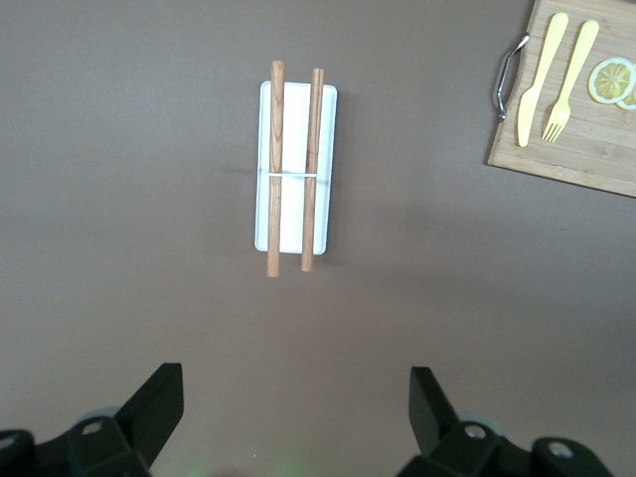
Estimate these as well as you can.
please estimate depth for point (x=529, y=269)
roughly 23.5 inches
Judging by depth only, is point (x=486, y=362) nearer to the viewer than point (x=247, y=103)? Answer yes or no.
no
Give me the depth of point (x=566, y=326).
roughly 24.3 inches
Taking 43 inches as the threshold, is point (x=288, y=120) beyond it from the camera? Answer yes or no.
no
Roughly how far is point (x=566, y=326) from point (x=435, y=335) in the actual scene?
roughly 8.4 inches
